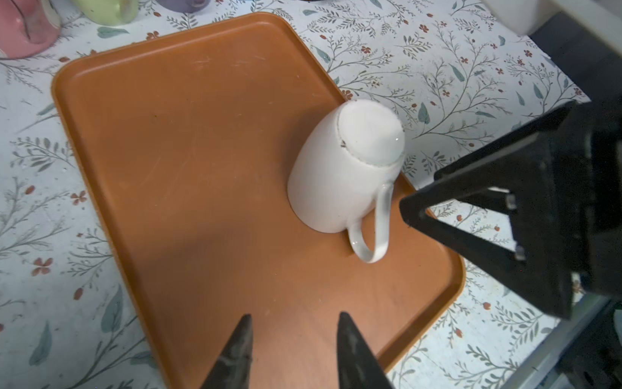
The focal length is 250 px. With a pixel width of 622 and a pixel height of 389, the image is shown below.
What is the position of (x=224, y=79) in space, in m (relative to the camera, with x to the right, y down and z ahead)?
(-0.100, -0.124, 0.283)

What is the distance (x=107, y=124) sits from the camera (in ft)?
0.761

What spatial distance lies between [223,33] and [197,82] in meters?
0.081

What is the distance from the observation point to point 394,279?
252 mm

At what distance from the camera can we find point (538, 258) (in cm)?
11.1

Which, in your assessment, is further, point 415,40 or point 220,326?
point 415,40

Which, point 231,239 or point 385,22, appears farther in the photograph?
point 385,22

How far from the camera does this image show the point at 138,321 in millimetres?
192

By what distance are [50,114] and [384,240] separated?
0.325m

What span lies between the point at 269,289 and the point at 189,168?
13.0 cm

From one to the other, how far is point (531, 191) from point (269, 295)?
0.185 m

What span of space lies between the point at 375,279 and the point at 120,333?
0.214m

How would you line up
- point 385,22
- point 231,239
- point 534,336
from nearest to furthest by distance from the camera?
point 231,239
point 534,336
point 385,22

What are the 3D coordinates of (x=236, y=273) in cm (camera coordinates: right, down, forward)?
(-6.4, 6.3, 21.8)

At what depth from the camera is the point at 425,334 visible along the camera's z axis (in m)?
0.246

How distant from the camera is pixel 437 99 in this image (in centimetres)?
36.2

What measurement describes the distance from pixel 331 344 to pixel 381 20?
423 millimetres

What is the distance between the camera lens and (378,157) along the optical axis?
16.9 centimetres

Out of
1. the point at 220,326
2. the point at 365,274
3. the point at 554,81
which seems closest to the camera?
the point at 220,326

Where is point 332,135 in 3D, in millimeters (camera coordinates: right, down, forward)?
(14, -37, 170)

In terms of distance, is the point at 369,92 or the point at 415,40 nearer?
the point at 369,92

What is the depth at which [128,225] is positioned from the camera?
208mm

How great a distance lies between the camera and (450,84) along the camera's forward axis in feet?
1.248
